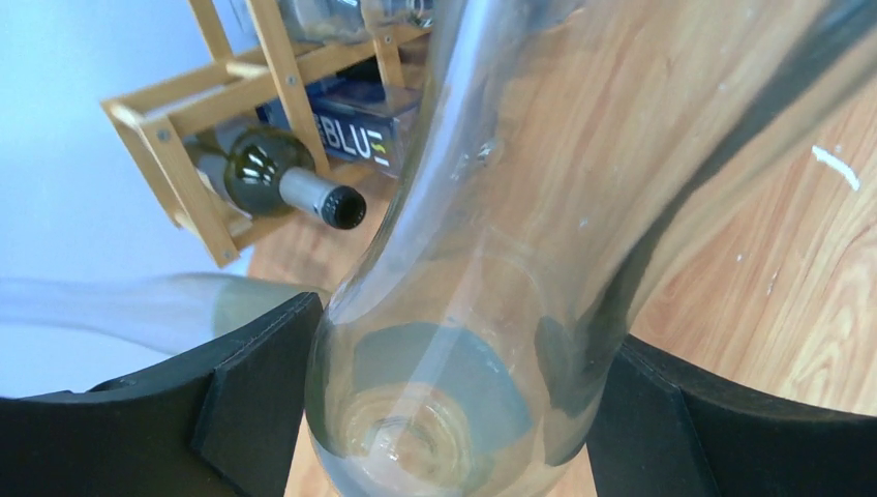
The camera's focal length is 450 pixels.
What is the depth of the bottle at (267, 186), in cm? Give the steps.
Actual size: about 7.1 cm
Endpoints: (245, 212), (303, 146)
Apparent size = sqrt((303 - 245)^2 + (212 - 146)^2) = 88 px
Distance = focal length * actual size / apparent size = 450 * 7.1 / 88 = 36.3 cm
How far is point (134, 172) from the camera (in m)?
0.531
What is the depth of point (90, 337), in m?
0.547
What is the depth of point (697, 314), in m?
0.292
